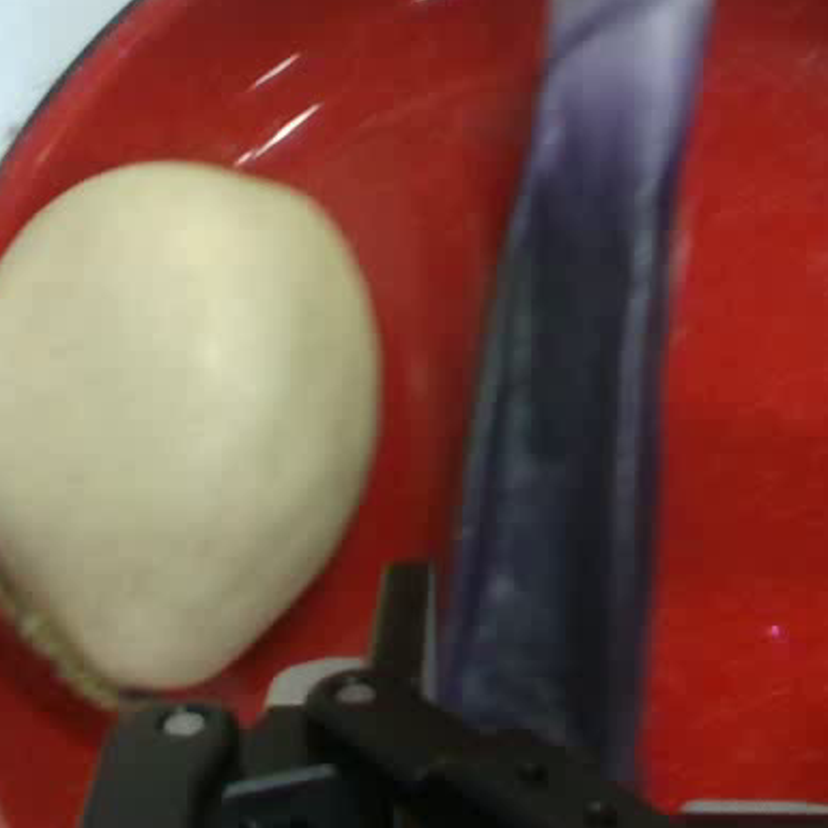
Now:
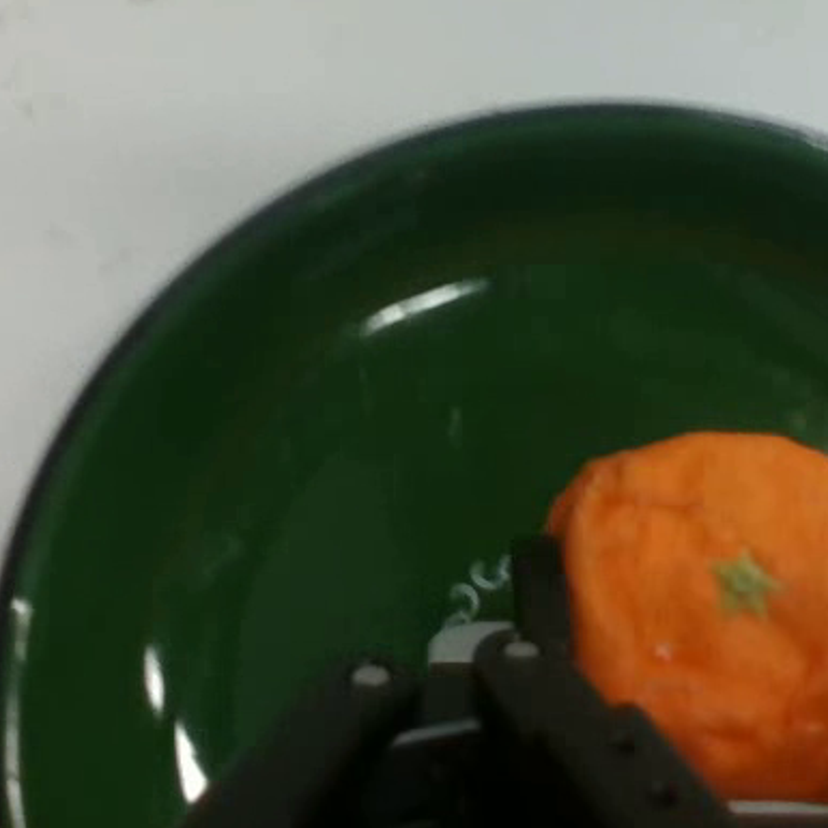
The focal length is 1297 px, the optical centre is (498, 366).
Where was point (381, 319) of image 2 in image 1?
out of view
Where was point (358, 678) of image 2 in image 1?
on the gripper
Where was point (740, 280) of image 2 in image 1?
out of view
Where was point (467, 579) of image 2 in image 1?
out of view
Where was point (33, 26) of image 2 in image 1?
out of view
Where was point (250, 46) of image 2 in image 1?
out of view
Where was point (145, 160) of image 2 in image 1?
out of view
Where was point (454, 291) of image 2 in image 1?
out of view
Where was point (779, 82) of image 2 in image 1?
out of view
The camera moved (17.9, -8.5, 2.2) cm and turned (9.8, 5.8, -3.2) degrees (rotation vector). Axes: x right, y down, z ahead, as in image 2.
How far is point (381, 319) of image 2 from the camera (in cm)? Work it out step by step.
In image 1: out of view, so can't triangulate
Estimated depth ~ 26.9 cm
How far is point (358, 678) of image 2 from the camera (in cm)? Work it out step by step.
In image 1: it moves with the camera, so can't triangulate
Estimated depth ~ 13.3 cm
